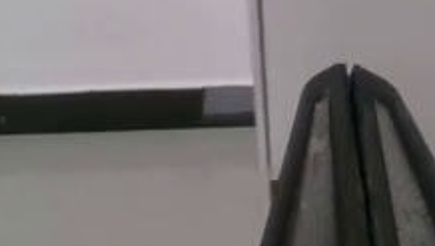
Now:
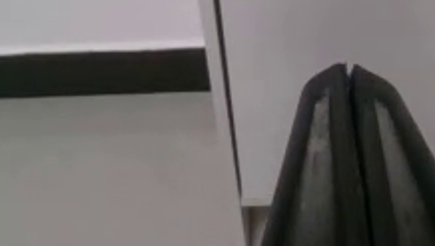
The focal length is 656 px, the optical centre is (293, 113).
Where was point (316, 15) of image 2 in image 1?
[334, 3]
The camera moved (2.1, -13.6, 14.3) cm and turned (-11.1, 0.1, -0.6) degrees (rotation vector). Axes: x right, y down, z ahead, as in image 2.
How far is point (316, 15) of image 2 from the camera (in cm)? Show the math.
In image 1: (334, 3)
Lens distortion: small
Corrected for the turn = (334, 3) rotated by (11.1, -0.1, 0.6) degrees = (337, -133)
Parallax in y = -133 - 15 = -148 px
Pixels from centre = -133 - 113 = -246 px
Depth = (focal length * move down - pixels from centre * move ahead) / parallax = (656 * (-13.6) - (-246) * 14.3) / (-148) = (-8921.6 - (-3517.8)) / (-148) = -5403.8 / (-148) = 36.5 cm
